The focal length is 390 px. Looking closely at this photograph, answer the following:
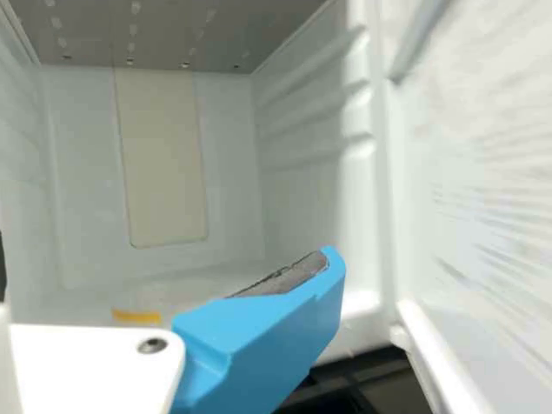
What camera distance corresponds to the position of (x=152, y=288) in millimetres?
443

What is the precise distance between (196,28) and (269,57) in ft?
0.343

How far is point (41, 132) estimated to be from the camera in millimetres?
446

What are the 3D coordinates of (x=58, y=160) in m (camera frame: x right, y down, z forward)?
(-0.258, -0.055, 0.467)

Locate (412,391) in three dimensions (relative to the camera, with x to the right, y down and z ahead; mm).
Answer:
(103, 139, 297)

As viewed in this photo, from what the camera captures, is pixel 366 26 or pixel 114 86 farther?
pixel 114 86

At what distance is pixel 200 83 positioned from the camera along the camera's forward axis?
519 mm

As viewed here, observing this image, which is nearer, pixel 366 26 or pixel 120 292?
pixel 366 26

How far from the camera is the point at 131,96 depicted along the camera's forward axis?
0.495m

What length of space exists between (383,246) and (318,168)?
0.118m

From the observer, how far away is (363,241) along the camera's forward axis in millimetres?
332

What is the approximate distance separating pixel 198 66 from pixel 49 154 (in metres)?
0.209

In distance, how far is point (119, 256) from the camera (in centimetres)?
49.5

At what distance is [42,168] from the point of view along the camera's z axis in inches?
17.05

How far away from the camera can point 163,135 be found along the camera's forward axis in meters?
0.508

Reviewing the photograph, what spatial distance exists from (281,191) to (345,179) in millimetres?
151

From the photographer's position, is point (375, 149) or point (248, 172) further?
point (248, 172)

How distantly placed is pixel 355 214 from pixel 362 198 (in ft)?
0.060

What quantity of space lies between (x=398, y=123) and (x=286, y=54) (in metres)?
0.193

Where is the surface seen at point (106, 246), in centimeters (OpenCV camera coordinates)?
(-21.1, 4.9, 48.9)

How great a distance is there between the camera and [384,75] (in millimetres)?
304
